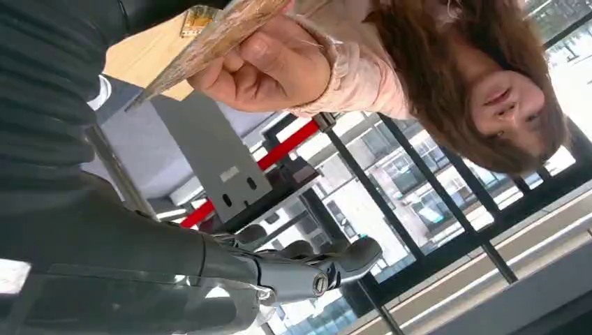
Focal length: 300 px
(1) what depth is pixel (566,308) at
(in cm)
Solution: 248.2 cm.
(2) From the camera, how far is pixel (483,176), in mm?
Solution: 3080 mm.
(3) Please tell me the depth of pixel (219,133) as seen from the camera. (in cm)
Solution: 108.2 cm.
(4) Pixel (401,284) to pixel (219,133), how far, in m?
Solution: 2.840 m.
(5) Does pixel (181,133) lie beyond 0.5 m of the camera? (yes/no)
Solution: Yes.
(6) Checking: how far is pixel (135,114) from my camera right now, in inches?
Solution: 75.3 in.
